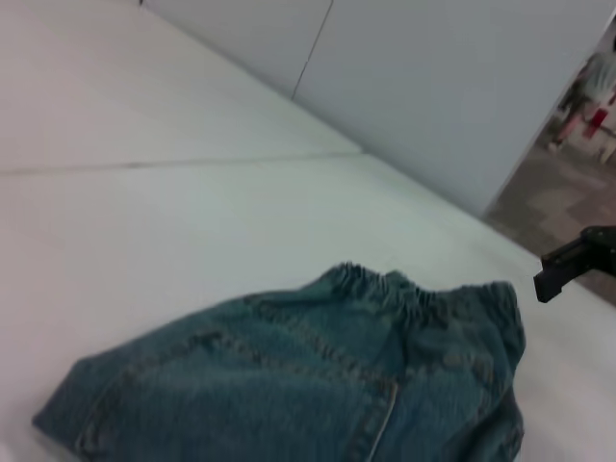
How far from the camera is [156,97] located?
2.312ft

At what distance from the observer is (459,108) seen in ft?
2.738

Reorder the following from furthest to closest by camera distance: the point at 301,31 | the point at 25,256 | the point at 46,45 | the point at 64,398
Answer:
the point at 301,31 → the point at 46,45 → the point at 25,256 → the point at 64,398

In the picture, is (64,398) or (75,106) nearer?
(64,398)

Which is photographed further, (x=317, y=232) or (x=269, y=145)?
(x=269, y=145)

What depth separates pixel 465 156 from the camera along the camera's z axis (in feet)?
2.773

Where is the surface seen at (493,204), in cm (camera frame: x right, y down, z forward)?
(27.5, -4.2, 84.5)

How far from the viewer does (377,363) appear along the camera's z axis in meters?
0.371

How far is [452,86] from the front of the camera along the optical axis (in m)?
0.833

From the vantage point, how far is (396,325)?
408 millimetres

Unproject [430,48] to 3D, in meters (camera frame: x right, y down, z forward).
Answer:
(0.184, -0.264, 0.839)

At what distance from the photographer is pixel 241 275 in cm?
44.0

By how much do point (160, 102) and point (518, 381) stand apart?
0.489 m

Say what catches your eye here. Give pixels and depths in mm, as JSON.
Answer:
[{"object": "shorts", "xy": [319, 384], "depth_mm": 314}]

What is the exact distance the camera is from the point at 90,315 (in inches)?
13.35

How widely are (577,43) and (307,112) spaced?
15.49 inches

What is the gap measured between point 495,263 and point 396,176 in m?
0.205

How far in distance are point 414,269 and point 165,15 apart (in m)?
0.759
